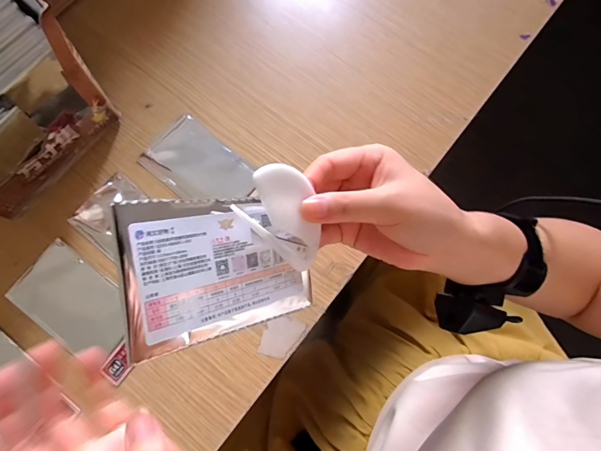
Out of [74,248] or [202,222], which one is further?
[74,248]

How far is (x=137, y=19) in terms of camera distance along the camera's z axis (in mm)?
430

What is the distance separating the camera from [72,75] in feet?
1.037

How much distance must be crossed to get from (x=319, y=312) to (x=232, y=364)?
0.316 ft

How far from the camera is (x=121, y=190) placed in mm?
371

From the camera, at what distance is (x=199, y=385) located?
1.090 feet

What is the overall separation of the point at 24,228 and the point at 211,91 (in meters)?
0.249

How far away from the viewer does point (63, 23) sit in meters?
0.423

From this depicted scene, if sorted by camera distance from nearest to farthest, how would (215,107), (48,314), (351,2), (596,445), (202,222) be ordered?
(202,222)
(596,445)
(48,314)
(215,107)
(351,2)

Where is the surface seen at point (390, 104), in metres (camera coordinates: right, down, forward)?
(0.102, -0.137, 0.419)

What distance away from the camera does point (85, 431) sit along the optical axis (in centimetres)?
19.5

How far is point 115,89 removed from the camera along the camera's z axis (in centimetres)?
40.4

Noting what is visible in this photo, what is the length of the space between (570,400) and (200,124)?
393 mm

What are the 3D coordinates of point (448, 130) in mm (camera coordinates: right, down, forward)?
(164, -106, 417)

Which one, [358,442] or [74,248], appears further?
[358,442]

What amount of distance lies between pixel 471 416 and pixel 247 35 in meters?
0.449

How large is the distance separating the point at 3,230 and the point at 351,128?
0.390 meters

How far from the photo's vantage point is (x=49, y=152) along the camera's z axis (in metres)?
0.340

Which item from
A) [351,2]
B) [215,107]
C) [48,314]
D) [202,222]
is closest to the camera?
[202,222]

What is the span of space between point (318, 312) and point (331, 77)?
26.6 cm

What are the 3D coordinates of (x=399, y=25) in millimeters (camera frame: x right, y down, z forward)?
(118, -243, 446)

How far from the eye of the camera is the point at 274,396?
0.534m

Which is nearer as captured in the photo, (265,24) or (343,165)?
(343,165)
